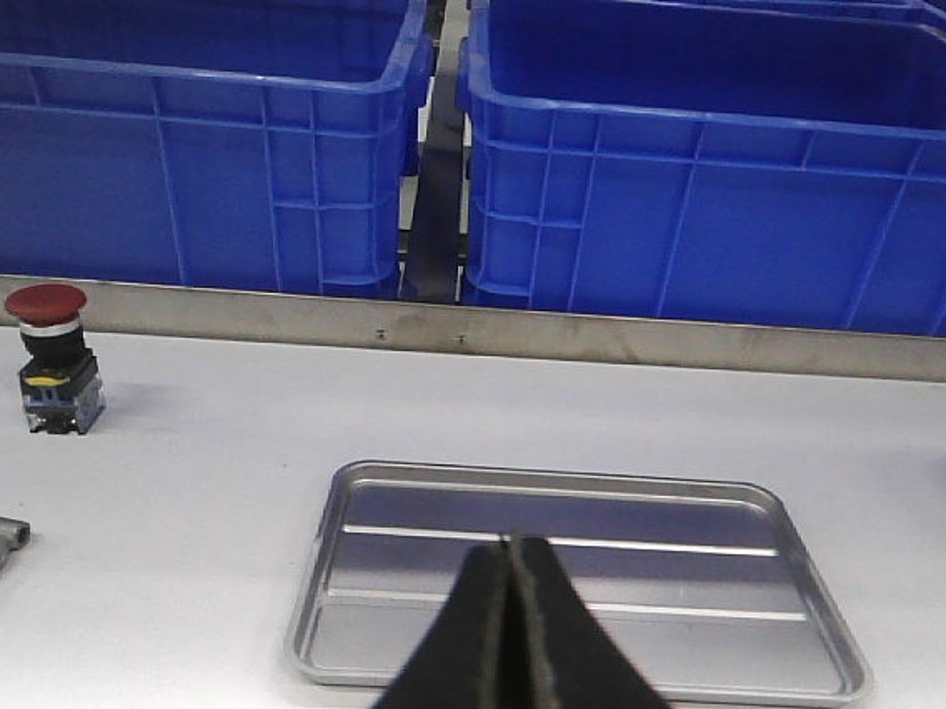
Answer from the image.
Input: Give me the side offset to the tray at (x=697, y=575), measured from the fingertips.
Output: 9.2 centimetres to the right
Input: Going 37 centimetres along the direction the fingers point: short of the tray at (x=697, y=575) still? (yes/no)
Output: no
Input: Does the red-capped push button lie closer than 50 centimetres to the tips of the claw? (yes/no)
Output: yes
